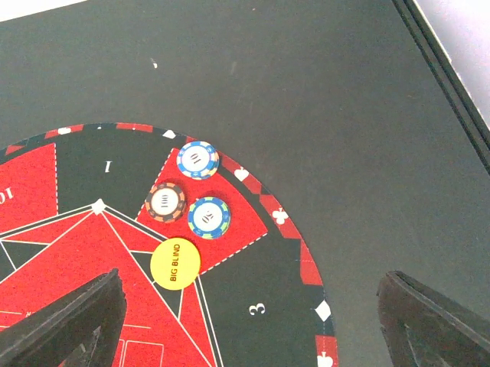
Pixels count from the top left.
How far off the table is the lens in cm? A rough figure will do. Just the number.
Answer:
30
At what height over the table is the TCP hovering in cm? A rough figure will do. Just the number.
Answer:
20
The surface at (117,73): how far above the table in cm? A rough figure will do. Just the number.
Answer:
0
